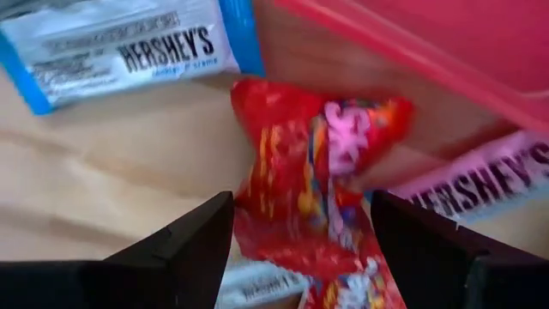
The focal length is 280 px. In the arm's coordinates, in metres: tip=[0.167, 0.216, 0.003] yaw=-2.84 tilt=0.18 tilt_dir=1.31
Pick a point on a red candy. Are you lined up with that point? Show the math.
Red candy: pixel (322, 172)
Going straight down, the gripper lands at: (306, 201)
Offset right in the image ≈ 0.004 m
Offset up in the image ≈ 0.017 m
Image right, in the arm's axes = (cos(yaw), sin(yaw)) = (cos(-2.84), sin(-2.84)) = (-0.955, -0.297)
Image up, in the arm's axes = (-sin(yaw), cos(yaw)) = (0.297, -0.955)
Move = offset right × image right + offset up × image up = 0.004 × (-0.955, -0.297) + 0.017 × (0.297, -0.955) = (0.001, -0.017) m
Target = tip + move = (0.167, 0.216) + (0.001, -0.017) = (0.168, 0.199) m
Distance to move = √(0.001² + (-0.017)²) = 0.017 m
Lined up (within 0.02 m)? 0.017 < 0.02, so yes
